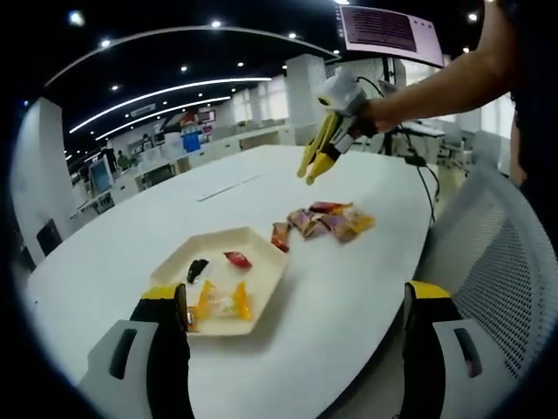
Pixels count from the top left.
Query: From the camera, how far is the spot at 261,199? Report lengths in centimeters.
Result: 49.5 cm
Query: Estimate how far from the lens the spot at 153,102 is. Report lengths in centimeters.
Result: 395.9 cm
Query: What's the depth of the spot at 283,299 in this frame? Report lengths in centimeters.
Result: 21.4 cm
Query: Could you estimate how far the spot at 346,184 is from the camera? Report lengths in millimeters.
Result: 513 mm
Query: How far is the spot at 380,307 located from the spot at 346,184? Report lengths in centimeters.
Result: 38.6 cm
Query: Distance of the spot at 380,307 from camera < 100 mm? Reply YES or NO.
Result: NO
